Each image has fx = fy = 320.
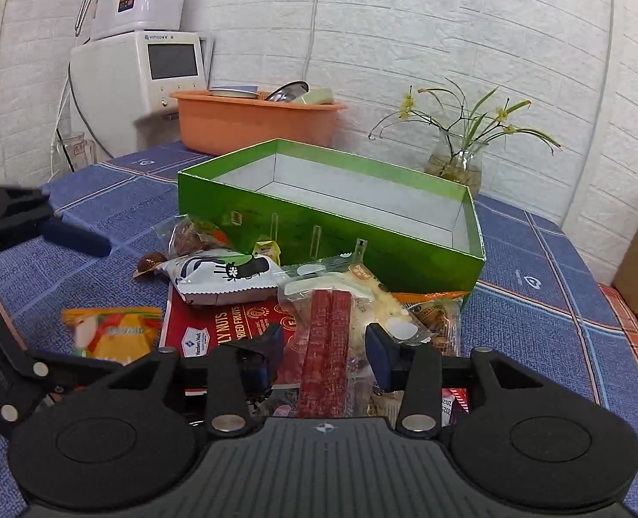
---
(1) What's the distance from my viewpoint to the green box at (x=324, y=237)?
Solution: About 25.3 centimetres from the camera.
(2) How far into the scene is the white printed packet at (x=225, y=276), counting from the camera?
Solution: Looks like 20.0 centimetres.
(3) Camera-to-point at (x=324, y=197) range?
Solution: I'd say 45.0 centimetres.
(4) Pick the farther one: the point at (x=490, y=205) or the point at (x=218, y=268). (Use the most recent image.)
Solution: The point at (x=490, y=205) is more distant.
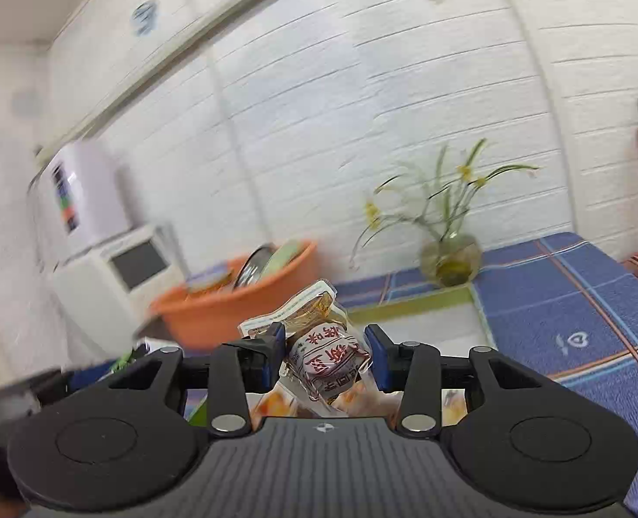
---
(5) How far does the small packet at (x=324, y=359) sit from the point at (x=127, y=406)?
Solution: roughly 8.2 centimetres
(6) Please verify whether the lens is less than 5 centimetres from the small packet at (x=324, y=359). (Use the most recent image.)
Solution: no
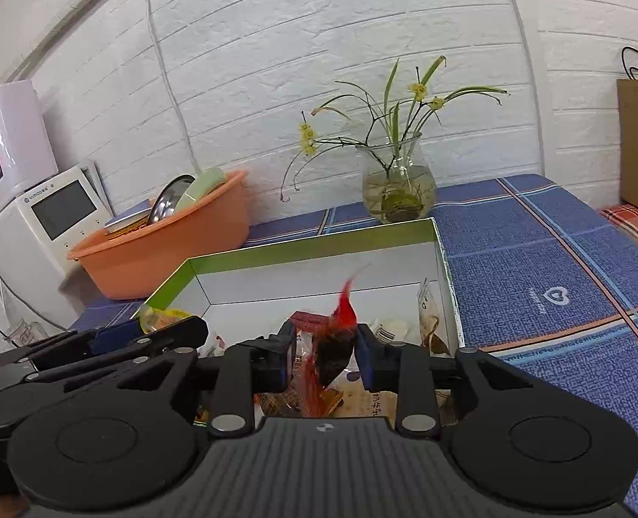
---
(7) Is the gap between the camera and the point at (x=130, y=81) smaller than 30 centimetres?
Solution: no
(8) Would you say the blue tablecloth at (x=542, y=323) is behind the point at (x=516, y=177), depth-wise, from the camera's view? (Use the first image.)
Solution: no
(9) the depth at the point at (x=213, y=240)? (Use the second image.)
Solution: The point at (x=213, y=240) sits about 79.6 centimetres away.
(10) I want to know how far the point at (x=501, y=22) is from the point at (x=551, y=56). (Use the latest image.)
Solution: Roughly 11.2 centimetres in a straight line.
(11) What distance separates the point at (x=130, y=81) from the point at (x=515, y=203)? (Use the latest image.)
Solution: Close to 77.1 centimetres.
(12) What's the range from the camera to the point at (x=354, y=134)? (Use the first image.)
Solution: Roughly 69.9 centimetres.
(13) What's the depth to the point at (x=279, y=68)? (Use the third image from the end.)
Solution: I'd estimate 68.8 centimetres.
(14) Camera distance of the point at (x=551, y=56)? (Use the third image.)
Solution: Roughly 37.5 centimetres.
